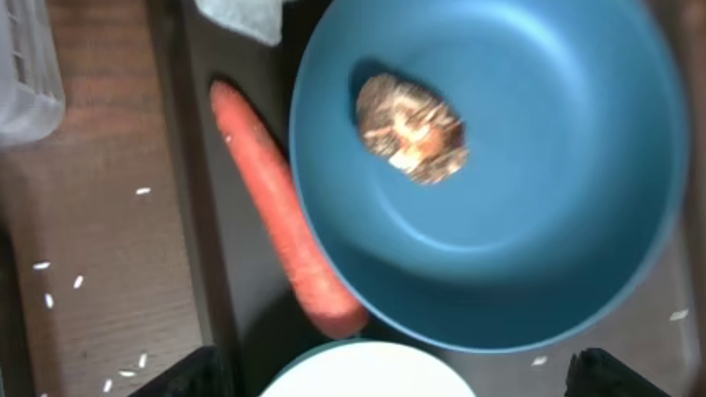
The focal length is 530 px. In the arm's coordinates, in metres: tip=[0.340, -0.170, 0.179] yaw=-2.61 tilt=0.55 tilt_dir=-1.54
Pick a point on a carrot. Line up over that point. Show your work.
Carrot: at (337, 312)
Spot straight below the gripper: (305, 268)
Gap right in the picture ≈ 0.015 m
Gap up in the picture ≈ -0.022 m
Picture right, in the arm's axes = (cos(yaw), sin(yaw)) = (cos(-2.61), sin(-2.61)) = (-0.862, -0.507)
Picture up, in the arm's axes = (-sin(yaw), cos(yaw)) = (0.507, -0.862)
Move = gap right × picture right + gap up × picture up = 0.015 × (-0.862, -0.507) + (-0.022) × (0.507, -0.862) = (-0.024, 0.011) m
New position = tip + move = (0.340, -0.170) + (-0.024, 0.011) = (0.316, -0.159) m
Distance to move = √((-0.024)² + 0.011²) = 0.026 m
Lined up to begin with (within 0.02 m)? 0.026 ≥ 0.02, so no
